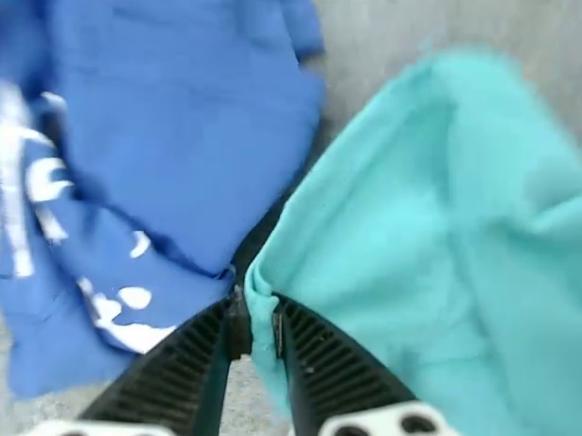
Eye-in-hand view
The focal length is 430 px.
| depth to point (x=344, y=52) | 18.5 cm |
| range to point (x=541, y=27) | 18.2 cm |
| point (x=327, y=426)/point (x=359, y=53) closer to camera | point (x=327, y=426) |
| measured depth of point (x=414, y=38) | 18.3 cm |
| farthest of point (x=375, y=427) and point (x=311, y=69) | point (x=311, y=69) |
